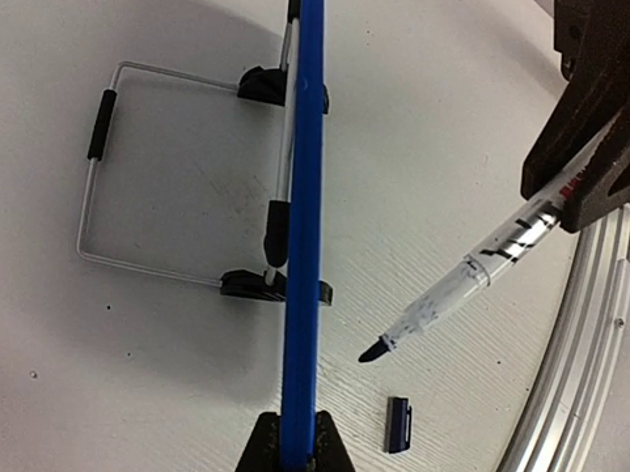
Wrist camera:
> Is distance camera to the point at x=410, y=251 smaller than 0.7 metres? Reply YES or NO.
YES
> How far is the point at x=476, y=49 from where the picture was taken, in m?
0.470 metres
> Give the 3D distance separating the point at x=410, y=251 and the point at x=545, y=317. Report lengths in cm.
16.4 centimetres
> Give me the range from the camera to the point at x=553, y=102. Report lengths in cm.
50.0 centimetres
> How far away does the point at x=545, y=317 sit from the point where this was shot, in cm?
38.8 centimetres
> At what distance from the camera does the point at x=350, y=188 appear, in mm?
349 millimetres
